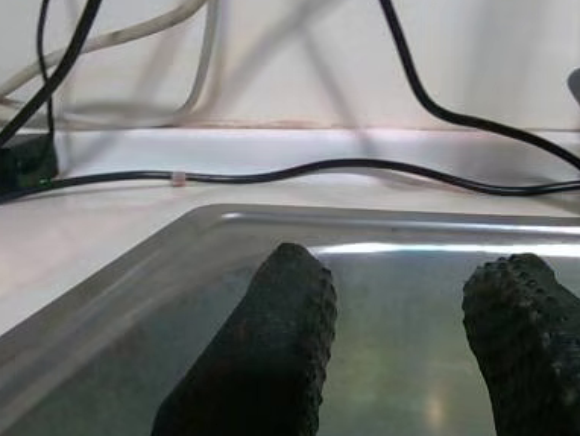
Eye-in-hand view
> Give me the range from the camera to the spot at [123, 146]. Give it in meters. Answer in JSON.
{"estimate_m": 0.47}
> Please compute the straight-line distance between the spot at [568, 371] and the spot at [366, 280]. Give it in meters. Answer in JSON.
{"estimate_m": 0.26}
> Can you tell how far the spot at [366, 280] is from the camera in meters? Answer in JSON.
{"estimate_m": 0.32}
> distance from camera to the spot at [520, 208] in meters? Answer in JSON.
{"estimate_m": 0.36}
